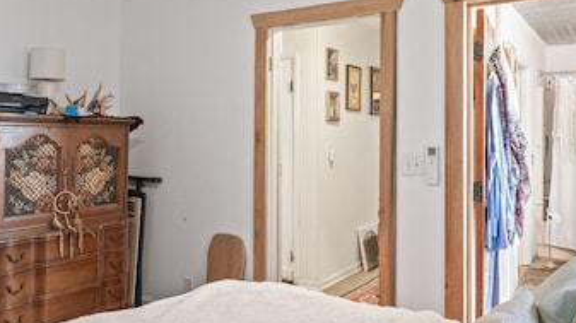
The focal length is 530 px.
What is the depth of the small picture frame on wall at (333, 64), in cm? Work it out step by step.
Edge pixels: (332, 47), (332, 81)
True size ≈ 29.2 cm
Size in pixels = 81 - 47 = 34 px
Distance from the camera = focal length × true size / size in pixels = 530 × 29.2 / 34 = 455.2 cm
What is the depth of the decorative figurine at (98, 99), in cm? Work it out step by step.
Edge pixels: (103, 85), (87, 113)
True size ≈ 21.2 cm
Size in pixels = √((103 - 87)² + (113 - 85)²) = 32 px
Distance from the camera = focal length × true size / size in pixels = 530 × 21.2 / 32 = 351.1 cm
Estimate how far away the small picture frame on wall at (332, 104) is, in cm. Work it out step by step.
Edge pixels: (333, 90), (332, 123)
True size ≈ 28.6 cm
Size in pixels = √((333 - 332)² + (123 - 90)²) = 33 px
Distance from the camera = focal length × true size / size in pixels = 530 × 28.6 / 33 = 459.3 cm
